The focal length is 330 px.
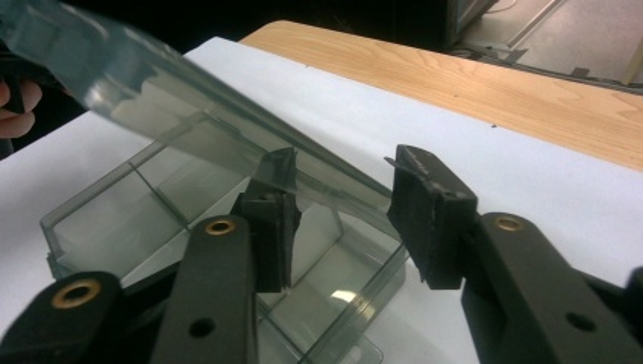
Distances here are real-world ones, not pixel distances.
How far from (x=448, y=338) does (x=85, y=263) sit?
20.6 cm

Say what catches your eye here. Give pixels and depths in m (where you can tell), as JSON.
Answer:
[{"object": "lid", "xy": [153, 99]}, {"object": "box", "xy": [114, 220], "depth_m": 0.198}]

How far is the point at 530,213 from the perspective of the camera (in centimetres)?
18.3

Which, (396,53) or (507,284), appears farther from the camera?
(396,53)

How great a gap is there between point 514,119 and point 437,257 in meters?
0.231

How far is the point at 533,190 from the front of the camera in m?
0.192

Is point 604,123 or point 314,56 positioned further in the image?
point 314,56

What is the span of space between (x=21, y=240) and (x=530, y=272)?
356 millimetres

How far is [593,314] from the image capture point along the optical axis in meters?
0.049

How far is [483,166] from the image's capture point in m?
0.212

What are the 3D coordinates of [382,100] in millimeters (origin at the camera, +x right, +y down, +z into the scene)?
(53, -69, 281)

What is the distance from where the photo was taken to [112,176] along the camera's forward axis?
0.233m

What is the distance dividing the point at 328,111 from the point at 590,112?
202 mm

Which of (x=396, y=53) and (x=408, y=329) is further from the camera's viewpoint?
(x=396, y=53)

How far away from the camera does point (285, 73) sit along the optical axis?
35.2 cm

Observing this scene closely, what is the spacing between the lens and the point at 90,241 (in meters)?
0.193

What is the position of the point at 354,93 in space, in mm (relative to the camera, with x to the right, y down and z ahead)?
(30, -80, 298)

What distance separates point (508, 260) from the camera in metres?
0.061
